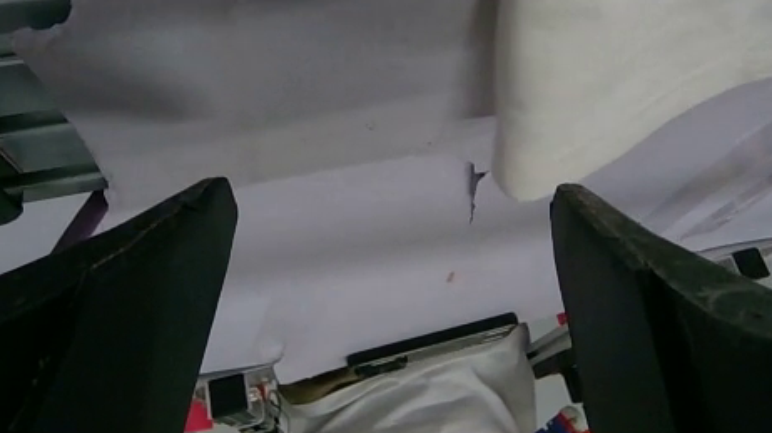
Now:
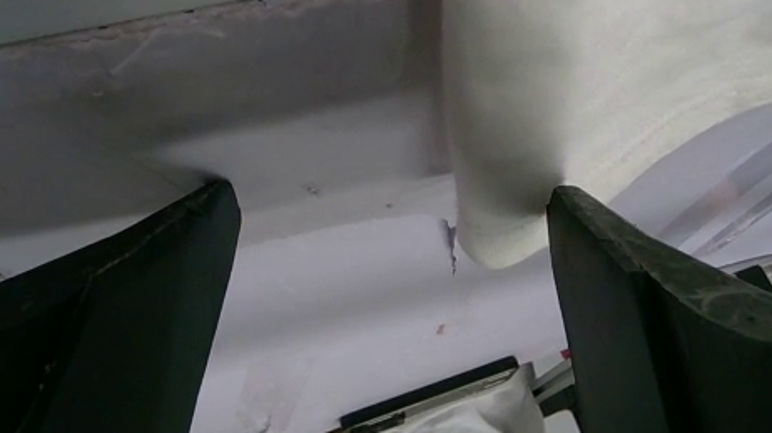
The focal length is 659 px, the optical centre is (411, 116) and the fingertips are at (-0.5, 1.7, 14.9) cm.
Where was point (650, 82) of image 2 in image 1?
[669, 46]
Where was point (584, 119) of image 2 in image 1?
[610, 74]
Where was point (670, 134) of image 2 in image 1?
[683, 96]
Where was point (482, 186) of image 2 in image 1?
[515, 136]
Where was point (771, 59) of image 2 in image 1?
out of view
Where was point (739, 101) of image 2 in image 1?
[745, 72]
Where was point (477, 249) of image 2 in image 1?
[508, 182]
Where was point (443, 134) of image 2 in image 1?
[491, 85]
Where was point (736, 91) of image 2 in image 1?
[742, 62]
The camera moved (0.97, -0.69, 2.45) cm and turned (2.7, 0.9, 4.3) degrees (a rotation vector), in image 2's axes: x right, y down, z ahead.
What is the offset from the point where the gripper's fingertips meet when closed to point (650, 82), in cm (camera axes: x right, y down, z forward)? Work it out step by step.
Match in image 1: (669, 46)
Lens distortion: small
Without the rotation = (669, 46) rotated by (-2.7, -0.9, -4.3) degrees = (651, 59)
Parallax in y = 59 - 82 = -23 px
Pixels from centre = 59 - 116 = -57 px
Depth = (focal length · move down - pixels from centre · move ahead) / parallax = (659 · (-0.69) - (-57) · 2.45) / (-23) = (-454.71 - (-139.65)) / (-23) = -315.06 / (-23) = 13.7 cm
Right of the camera = (x - centre x) · depth / focal length = (650 - 411) · 13.7 / 659 = 5.0 cm
Down from the camera = (y - centre y) · depth / focal length = (82 - 116) · 13.7 / 659 = -0.7 cm
From the fingertips = (right, down, depth) - fingertips = (5.0, -0.7, 13.7) - (-0.5, 1.7, 14.9) = (5.5, -2.4, -1.2) cm
Between the fingers? no
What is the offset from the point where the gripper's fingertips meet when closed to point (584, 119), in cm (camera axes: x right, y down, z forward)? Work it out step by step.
Match in image 1: (610, 74)
Lens distortion: small
Without the rotation = (610, 74) rotated by (-2.7, -0.9, -4.3) degrees = (596, 91)
Parallax in y = 91 - 119 = -28 px
Pixels from centre = 91 - 116 = -25 px
Depth = (focal length · move down - pixels from centre · move ahead) / parallax = (659 · (-0.69) - (-25) · 2.45) / (-28) = (-454.71 - (-61.25)) / (-28) = -393.46 / (-28) = 14.1 cm
Right of the camera = (x - centre x) · depth / focal length = (584 - 411) · 14.1 / 659 = 3.7 cm
Down from the camera = (y - centre y) · depth / focal length = (119 - 116) · 14.1 / 659 = 0.1 cm
From the fingertips = (right, down, depth) - fingertips = (3.7, 0.1, 14.1) - (-0.5, 1.7, 14.9) = (4.2, -1.6, -0.8) cm
Between the fingers? maybe
